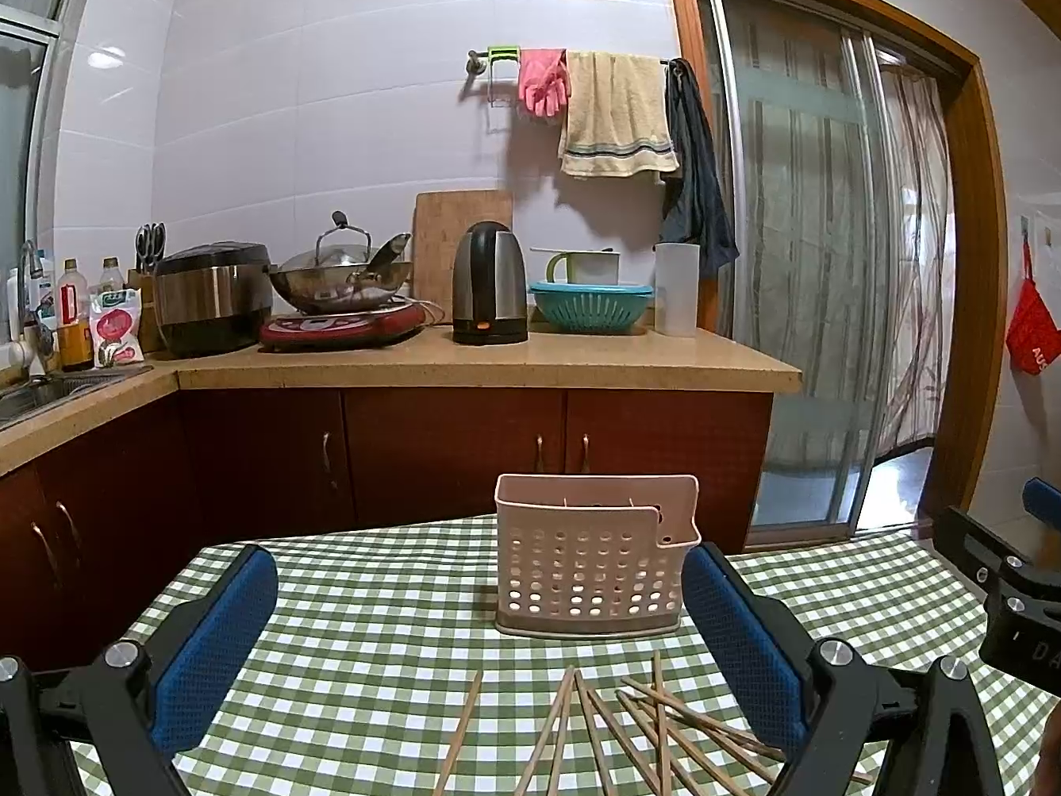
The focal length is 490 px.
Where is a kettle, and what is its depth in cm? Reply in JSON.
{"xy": [491, 310], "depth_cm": 89.2}
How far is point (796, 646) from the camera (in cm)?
6.9
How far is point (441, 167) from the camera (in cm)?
120.5
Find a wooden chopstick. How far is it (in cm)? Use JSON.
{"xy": [474, 690], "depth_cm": 36.8}
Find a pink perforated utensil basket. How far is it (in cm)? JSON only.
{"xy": [593, 551], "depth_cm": 39.9}
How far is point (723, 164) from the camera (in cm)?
121.3
